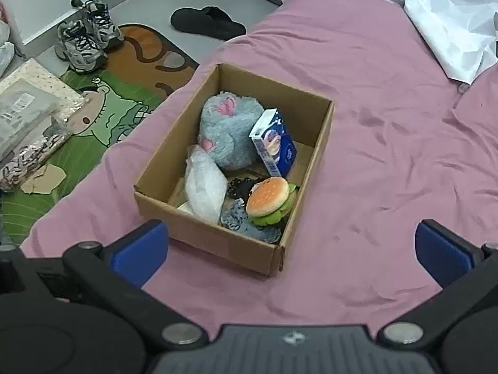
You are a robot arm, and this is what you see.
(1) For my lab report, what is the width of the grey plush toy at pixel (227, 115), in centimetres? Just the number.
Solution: 6
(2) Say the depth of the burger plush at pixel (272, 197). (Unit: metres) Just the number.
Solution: 0.37
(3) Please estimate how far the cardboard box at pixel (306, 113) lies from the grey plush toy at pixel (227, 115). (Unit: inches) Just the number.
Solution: 4
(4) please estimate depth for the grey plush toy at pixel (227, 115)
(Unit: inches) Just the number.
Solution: 17
